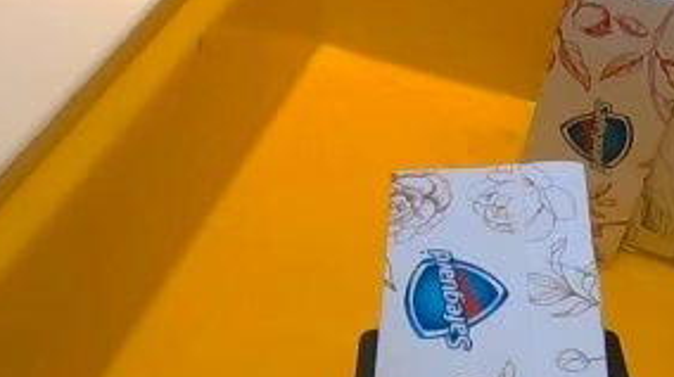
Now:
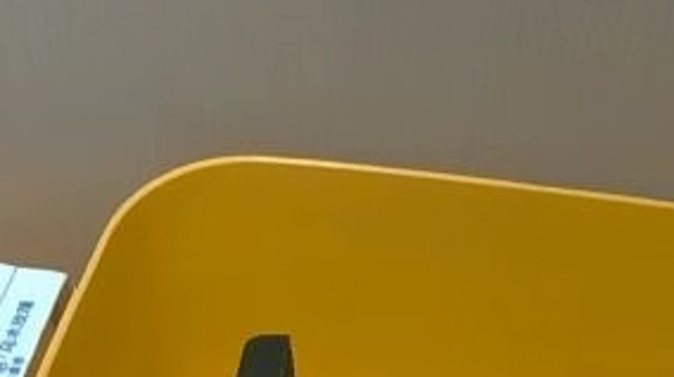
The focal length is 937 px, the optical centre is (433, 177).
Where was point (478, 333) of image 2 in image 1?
out of view
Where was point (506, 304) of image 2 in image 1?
out of view
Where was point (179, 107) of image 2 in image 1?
out of view
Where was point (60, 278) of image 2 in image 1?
out of view
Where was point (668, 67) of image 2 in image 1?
out of view
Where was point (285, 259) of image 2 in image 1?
out of view
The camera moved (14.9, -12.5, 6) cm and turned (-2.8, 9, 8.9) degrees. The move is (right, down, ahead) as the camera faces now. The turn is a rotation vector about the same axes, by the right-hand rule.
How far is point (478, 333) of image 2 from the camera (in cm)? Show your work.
Same point in image 1: out of view, so can't triangulate
Depth by eye ≈ 26.8 cm
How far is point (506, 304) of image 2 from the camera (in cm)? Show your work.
Same point in image 1: out of view, so can't triangulate
Depth by eye ≈ 26.0 cm
